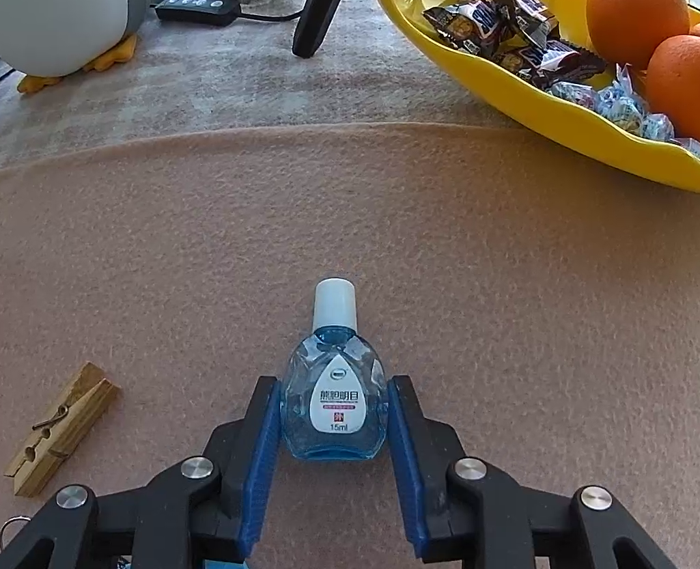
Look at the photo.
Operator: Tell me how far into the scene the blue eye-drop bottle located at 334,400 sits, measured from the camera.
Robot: 10.7 centimetres.
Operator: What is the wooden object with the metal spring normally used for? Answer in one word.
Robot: Clipping
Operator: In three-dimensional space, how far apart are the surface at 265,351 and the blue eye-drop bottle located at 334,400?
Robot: 3.8 centimetres.
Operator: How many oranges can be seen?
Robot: Two oranges can be seen.
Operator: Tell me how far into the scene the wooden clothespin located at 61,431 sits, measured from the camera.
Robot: 11.0 centimetres.
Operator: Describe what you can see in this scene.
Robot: A black gripper with blue pads is around a small blue bottle with a white cap on a brown cloth. A wooden clothespin lies to the left, and a yellow dish with oranges and wrapped sweets is at the top right. Part of a white and grey object with orange feet shows at the top left.
